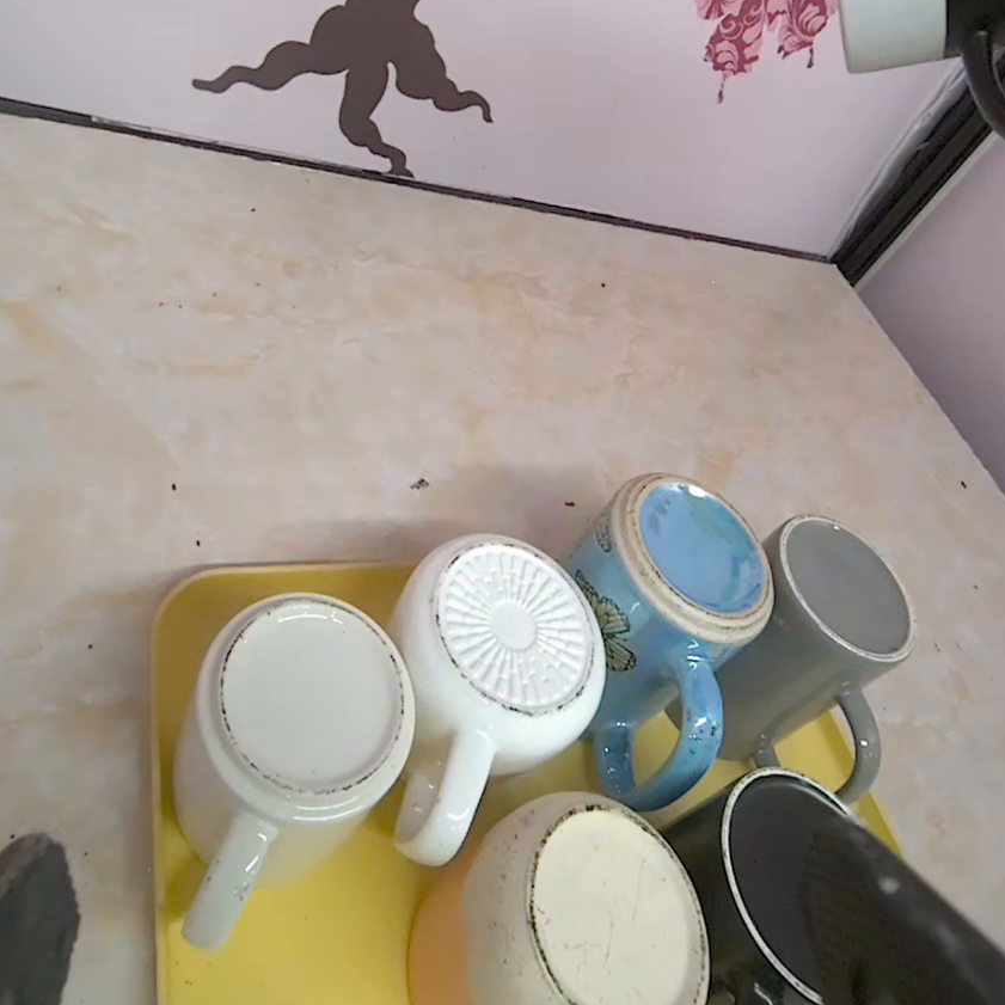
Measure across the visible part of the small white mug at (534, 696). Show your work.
Real size ≈ 7.8 cm
Edge pixels: (415, 701), (600, 694)
Size in the image = √((600 − 415)² + (701 − 694)²) = 185 px
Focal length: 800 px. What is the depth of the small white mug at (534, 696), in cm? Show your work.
Distance from the camera = focal length × real size ÷ size in the image = 800 × 7.8 ÷ 185 = 33.7 cm
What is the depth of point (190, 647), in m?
0.373
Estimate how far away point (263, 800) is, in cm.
27.2
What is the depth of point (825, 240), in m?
0.921
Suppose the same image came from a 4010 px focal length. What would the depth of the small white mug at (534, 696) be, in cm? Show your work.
Distance from the camera = focal length × real size ÷ size in the image = 4010 × 7.8 ÷ 185 = 169.1 cm
